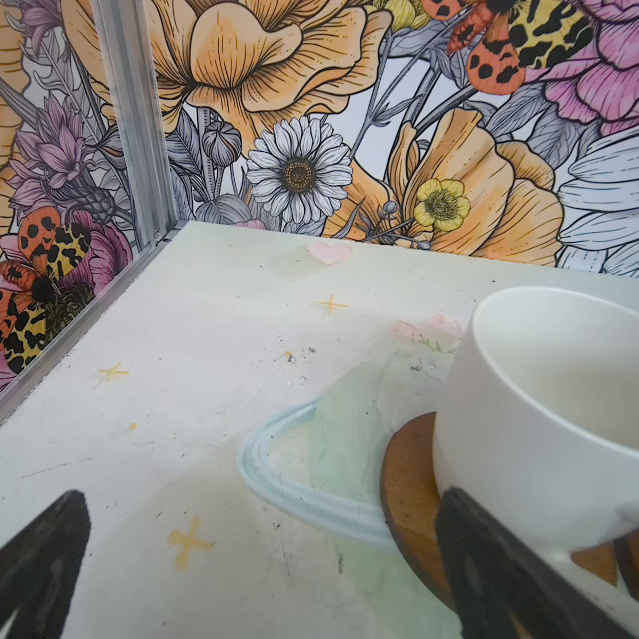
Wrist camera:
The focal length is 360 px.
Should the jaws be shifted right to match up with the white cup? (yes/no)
Yes.
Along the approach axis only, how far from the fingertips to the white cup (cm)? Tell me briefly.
Roughly 7.4 cm ahead of the tips.
